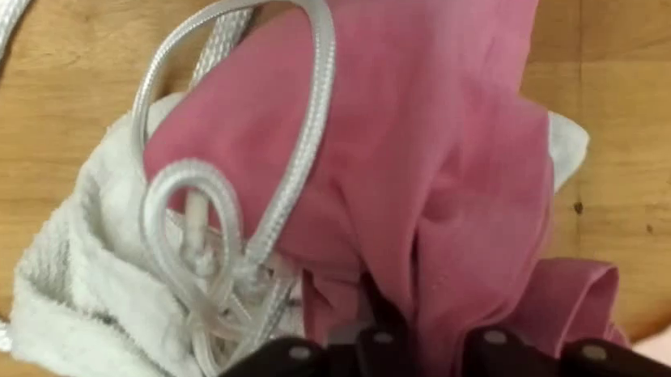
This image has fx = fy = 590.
- Tell me which of the surface at (x=650, y=151) and the surface at (x=366, y=84) sits nearer to the lens. Answer in a sentence.
- Between the surface at (x=650, y=151) and the surface at (x=366, y=84), the lens is nearest to the surface at (x=366, y=84).
- depth of the surface at (x=667, y=192)
Roughly is fine. Answer in a sentence.
- The surface at (x=667, y=192) has a depth from the camera of 34 cm.
- What's the spatial distance between the surface at (x=650, y=151) and the surface at (x=379, y=106)? Roughly is fine. Answer in a sentence.
- In the real scene, the surface at (x=650, y=151) and the surface at (x=379, y=106) are separated by 24 cm, point to point.
- What depth does the camera see the surface at (x=379, y=106) at? Roughly is fine. Answer in a sentence.
- The surface at (x=379, y=106) lies at roughly 16 cm from the camera.
- Range to the surface at (x=629, y=352)? Roughly is fine. Answer in a sentence.
- From where the picture was taken, the surface at (x=629, y=352) is about 12 cm away.
- Depth of the surface at (x=345, y=117) from the viewer? Roughly is fine. Answer in a sentence.
- In this image, the depth of the surface at (x=345, y=117) is roughly 16 cm.
- i need the depth for the surface at (x=670, y=152)
Roughly is fine. Answer in a sentence.
- The camera depth at the surface at (x=670, y=152) is 34 cm.
- What distance separates the surface at (x=629, y=352) from the surface at (x=667, y=192)? Roughly is fine. Answer in a sentence.
- The surface at (x=629, y=352) and the surface at (x=667, y=192) sit about 25 cm from each other.
